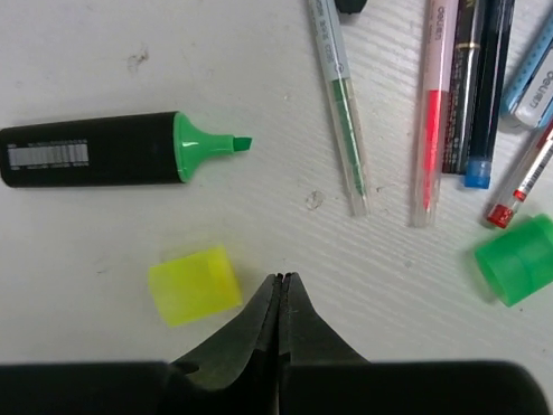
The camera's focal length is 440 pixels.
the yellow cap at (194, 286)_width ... 4 centimetres
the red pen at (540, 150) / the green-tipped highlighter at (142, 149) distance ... 15 centimetres
